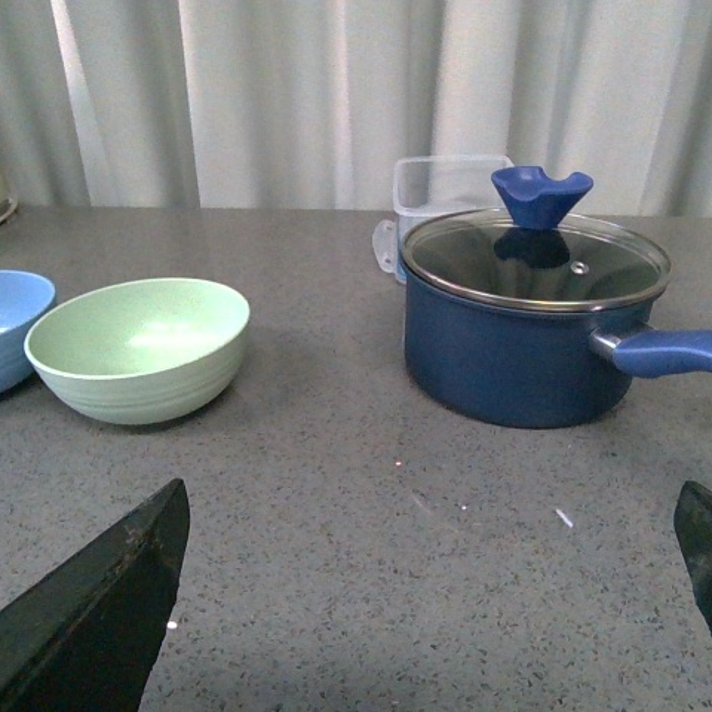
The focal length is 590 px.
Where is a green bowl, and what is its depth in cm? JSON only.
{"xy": [140, 352], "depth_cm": 42.4}
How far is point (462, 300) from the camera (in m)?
0.331
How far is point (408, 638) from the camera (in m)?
0.245
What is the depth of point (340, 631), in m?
0.248
